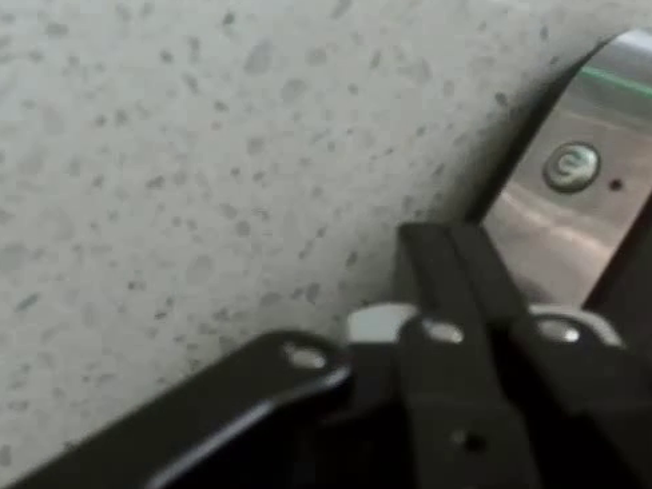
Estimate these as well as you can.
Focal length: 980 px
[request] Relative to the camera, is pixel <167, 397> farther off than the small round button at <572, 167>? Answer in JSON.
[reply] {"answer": false}
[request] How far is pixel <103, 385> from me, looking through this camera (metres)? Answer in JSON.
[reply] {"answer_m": 0.149}
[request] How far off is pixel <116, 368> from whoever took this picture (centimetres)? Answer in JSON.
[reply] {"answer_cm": 14.9}
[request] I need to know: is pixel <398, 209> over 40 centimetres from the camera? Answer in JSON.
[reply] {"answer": false}
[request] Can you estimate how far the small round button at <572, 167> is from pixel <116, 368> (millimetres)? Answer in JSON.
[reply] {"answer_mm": 88}
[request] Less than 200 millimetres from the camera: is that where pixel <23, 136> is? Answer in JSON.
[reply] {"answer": true}
